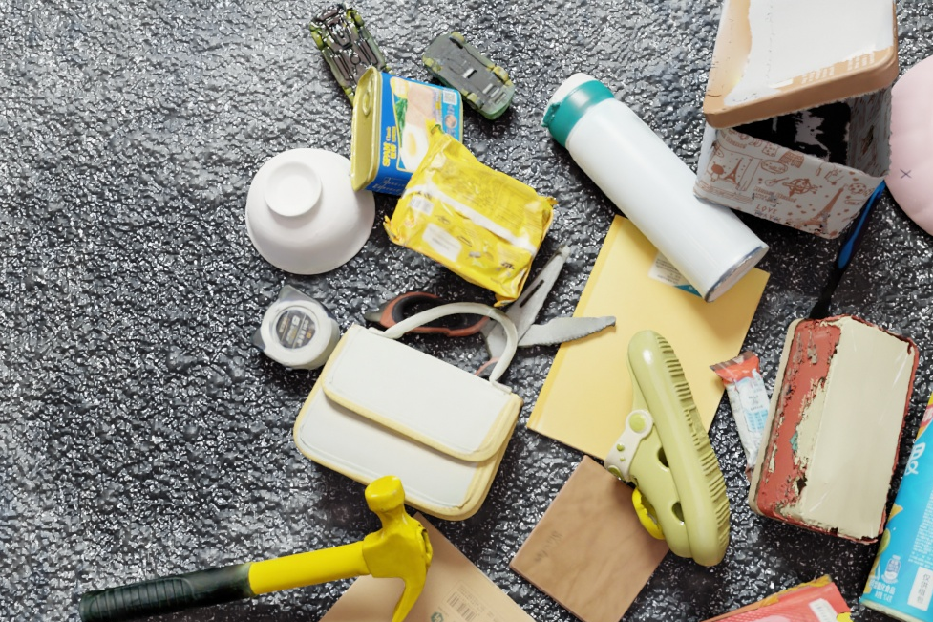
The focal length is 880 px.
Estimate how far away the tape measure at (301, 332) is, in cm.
76.0
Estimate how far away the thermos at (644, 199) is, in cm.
74.6
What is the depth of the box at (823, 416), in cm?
69.1
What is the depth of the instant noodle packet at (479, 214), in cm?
72.2
